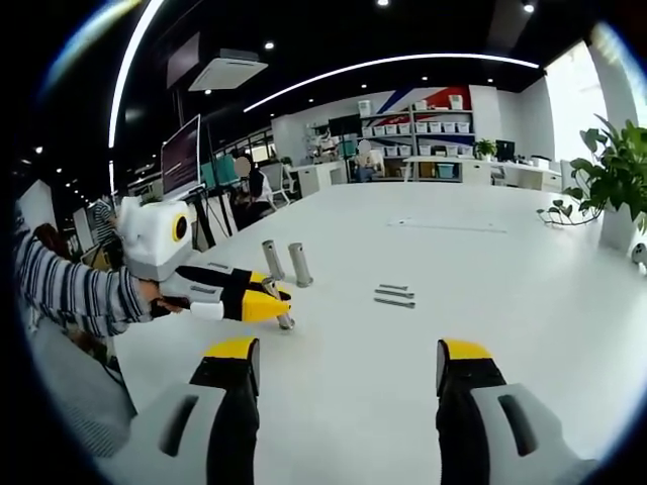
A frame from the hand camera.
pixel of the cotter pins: (393,302)
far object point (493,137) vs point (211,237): point (493,137)
